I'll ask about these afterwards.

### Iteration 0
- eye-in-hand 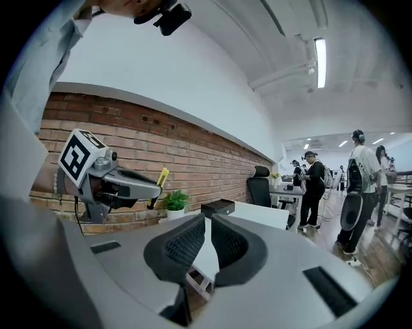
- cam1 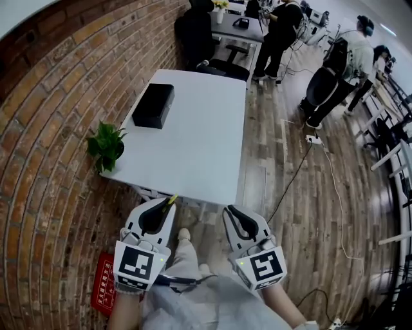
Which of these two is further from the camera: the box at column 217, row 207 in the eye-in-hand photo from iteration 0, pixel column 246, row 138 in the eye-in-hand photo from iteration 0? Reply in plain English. Of the box at column 217, row 207 in the eye-in-hand photo from iteration 0 and pixel column 246, row 138 in the eye-in-hand photo from iteration 0, the one with the larger depth is pixel column 246, row 138 in the eye-in-hand photo from iteration 0.

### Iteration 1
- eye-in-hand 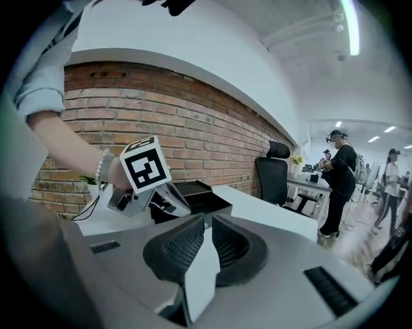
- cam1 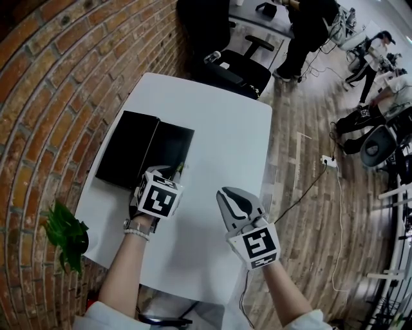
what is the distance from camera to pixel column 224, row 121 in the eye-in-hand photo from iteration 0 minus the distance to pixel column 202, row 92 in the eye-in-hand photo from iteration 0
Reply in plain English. Compared with pixel column 202, row 92 in the eye-in-hand photo from iteration 0, pixel column 224, row 121 in the eye-in-hand photo from iteration 0 is farther from the lens by 17.2 centimeters.
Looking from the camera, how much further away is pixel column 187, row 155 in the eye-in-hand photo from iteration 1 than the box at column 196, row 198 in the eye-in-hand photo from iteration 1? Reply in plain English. With the box at column 196, row 198 in the eye-in-hand photo from iteration 1 set to zero depth, pixel column 187, row 155 in the eye-in-hand photo from iteration 1 sits at 19.3 centimeters.
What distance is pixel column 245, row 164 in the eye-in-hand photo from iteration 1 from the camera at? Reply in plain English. Pixel column 245, row 164 in the eye-in-hand photo from iteration 1 is at a depth of 88.5 centimeters.
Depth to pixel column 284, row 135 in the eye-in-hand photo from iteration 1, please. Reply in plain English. The camera is separated from pixel column 284, row 135 in the eye-in-hand photo from iteration 1 by 147.2 centimeters.
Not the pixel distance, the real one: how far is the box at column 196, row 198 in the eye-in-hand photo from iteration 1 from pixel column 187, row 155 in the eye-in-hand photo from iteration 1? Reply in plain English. The 3D distance between the box at column 196, row 198 in the eye-in-hand photo from iteration 1 and pixel column 187, row 155 in the eye-in-hand photo from iteration 1 comes to 28.2 centimeters.
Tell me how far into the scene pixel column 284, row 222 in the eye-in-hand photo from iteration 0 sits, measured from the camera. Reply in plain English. Relative to the camera, pixel column 284, row 222 in the eye-in-hand photo from iteration 0 sits at a depth of 48.5 centimeters.
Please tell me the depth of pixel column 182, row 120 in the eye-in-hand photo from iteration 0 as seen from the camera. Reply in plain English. Relative to the camera, pixel column 182, row 120 in the eye-in-hand photo from iteration 0 sits at a depth of 70.1 centimeters.
